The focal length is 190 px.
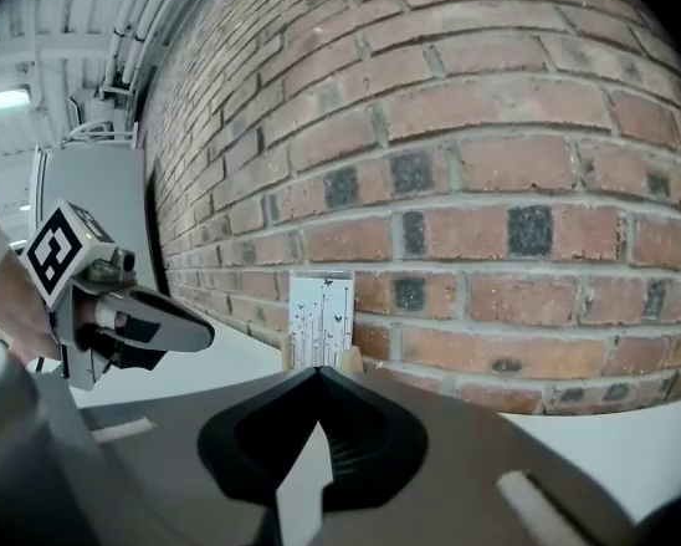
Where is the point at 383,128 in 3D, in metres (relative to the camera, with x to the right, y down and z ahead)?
(0.045, -0.144, 0.162)

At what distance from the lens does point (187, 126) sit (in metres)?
0.374

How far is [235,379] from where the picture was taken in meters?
0.218

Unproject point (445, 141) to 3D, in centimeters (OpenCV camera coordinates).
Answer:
(9.6, -11.7, 13.9)

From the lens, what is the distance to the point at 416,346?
193 millimetres

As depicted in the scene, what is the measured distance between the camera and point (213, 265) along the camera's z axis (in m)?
0.396

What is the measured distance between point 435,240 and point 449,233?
1.4cm

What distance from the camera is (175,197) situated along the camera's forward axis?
0.479 m

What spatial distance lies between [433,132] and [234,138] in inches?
12.98

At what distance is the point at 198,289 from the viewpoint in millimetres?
486

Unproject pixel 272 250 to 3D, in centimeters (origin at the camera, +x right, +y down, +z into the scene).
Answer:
(-10.3, -3.5, 27.3)

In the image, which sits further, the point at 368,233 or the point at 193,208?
the point at 193,208

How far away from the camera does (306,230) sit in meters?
0.235

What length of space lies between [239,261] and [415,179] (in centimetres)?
32.0

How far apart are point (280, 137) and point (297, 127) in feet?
0.108

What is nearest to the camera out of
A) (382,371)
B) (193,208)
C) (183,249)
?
(382,371)

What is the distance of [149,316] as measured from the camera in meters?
0.104

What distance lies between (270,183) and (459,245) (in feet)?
0.824

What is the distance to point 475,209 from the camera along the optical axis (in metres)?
0.143

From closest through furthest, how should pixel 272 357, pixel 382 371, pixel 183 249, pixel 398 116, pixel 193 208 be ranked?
pixel 398 116
pixel 382 371
pixel 272 357
pixel 193 208
pixel 183 249

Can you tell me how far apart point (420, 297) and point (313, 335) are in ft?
0.419

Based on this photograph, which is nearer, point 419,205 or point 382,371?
point 419,205

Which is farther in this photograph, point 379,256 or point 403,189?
point 379,256
